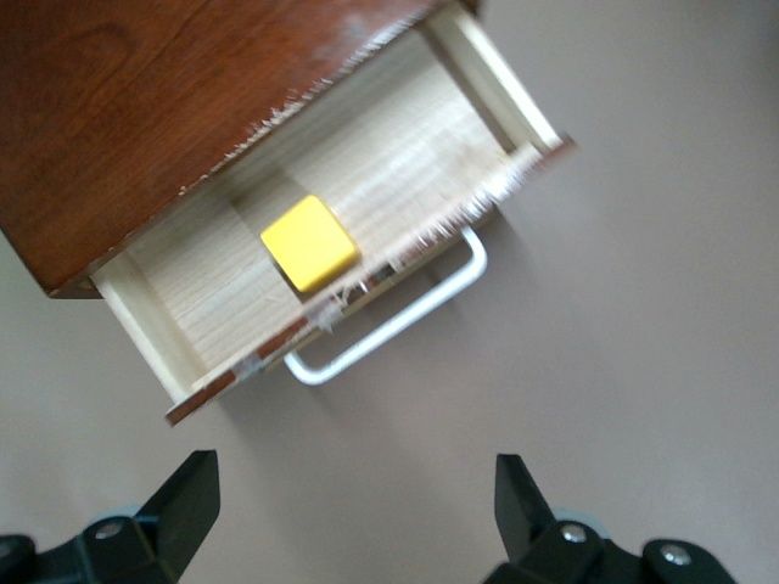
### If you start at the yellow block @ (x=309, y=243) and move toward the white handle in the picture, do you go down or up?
down

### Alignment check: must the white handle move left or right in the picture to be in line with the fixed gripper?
right

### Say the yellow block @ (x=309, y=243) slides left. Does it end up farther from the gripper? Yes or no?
yes

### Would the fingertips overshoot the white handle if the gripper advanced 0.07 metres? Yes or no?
no

